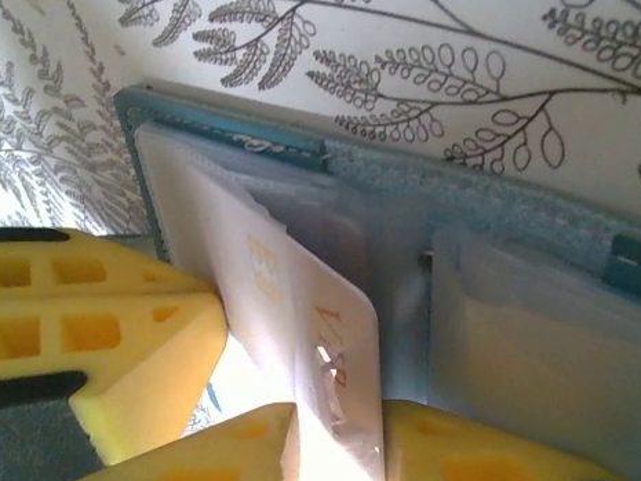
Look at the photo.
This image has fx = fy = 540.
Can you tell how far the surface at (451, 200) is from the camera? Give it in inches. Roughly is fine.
About 3in.
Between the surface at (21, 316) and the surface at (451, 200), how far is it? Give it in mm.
About 77mm.
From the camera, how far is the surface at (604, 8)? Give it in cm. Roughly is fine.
About 5cm.
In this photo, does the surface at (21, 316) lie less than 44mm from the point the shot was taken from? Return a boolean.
False
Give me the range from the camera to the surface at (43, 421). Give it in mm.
About 86mm.
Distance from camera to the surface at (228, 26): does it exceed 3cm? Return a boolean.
True
